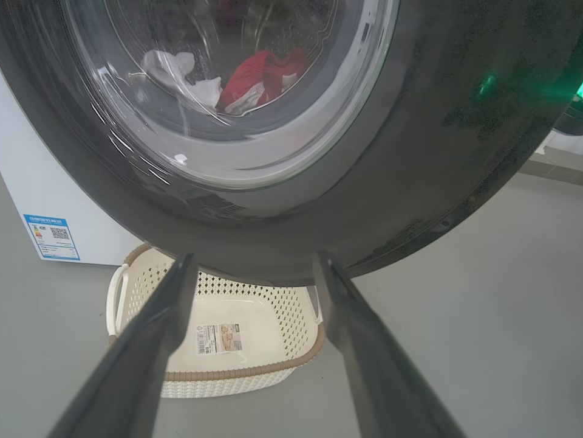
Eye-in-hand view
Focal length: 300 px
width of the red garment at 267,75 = 0.070 meters
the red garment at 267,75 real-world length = 0.143 meters
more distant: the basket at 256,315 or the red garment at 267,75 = The basket
